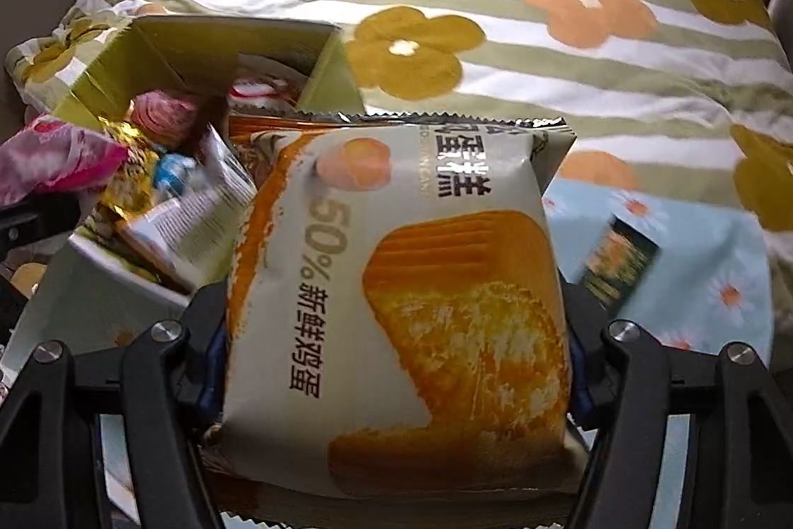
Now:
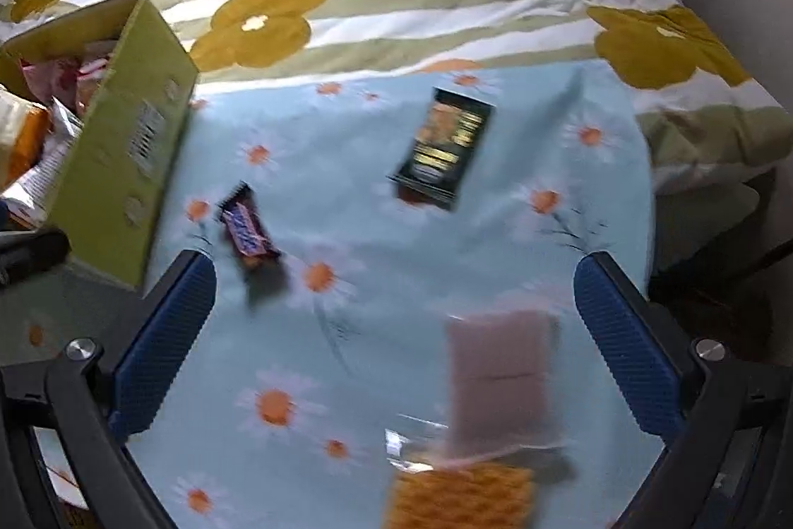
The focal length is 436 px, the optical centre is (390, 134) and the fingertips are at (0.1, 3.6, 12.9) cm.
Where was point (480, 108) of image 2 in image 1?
[648, 246]
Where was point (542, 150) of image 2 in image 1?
[689, 301]
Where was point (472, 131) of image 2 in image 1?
[637, 270]
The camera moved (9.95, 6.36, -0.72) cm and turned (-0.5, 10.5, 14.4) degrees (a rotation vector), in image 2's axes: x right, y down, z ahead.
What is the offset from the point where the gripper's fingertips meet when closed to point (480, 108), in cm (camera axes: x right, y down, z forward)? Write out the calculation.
In image 1: (648, 246)
Lens distortion: too large to triangulate
Depth by eye ≈ 35.2 cm
Right of the camera = (x - centre x) · depth / focal length = (480 - 390) · 35.2 / 436 = 7.3 cm
Down from the camera = (y - centre y) · depth / focal length = (108 - 134) · 35.2 / 436 = -2.1 cm
From the fingertips = (right, down, depth) - fingertips = (7.3, -2.1, 35.2) - (0.1, 3.6, 12.9) = (7.2, -5.7, 22.3) cm
If I closed now, would that point be between the fingertips? no
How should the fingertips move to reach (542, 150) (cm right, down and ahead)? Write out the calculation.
In image 1: (689, 301)
Lens distortion: too large to triangulate
Depth by eye ≈ 32.8 cm
Right of the camera ≈ 12.0 cm
Down from the camera ≈ 1.3 cm
From the fingertips = (right, down, depth) - fingertips = (12.0, 1.3, 32.8) - (0.1, 3.6, 12.9) = (11.9, -2.3, 19.9) cm
If I closed now, would that point be between the fingertips? no
